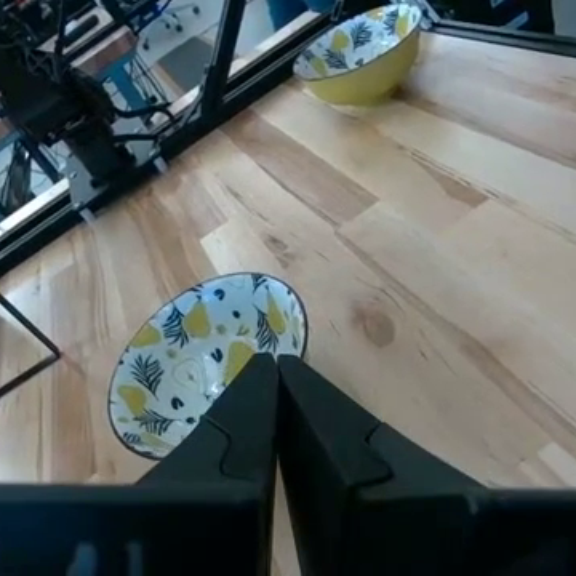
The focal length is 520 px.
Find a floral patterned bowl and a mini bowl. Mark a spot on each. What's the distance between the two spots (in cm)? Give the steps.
Floral patterned bowl: at (234, 319), depth ~ 32.2 cm
Mini bowl: at (383, 32), depth ~ 49.5 cm
Gap across the image ~ 30.2 cm
Depth gap = 49.5 - 32.2 = 17.3 cm
Straight-line distance = sqrt(gap across the image**2 + depth gap**2) = sqrt(30.2**2 + 17.3**2) = 34.8 cm
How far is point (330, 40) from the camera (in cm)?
51.7
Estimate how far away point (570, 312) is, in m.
0.252
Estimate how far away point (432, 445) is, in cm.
24.1
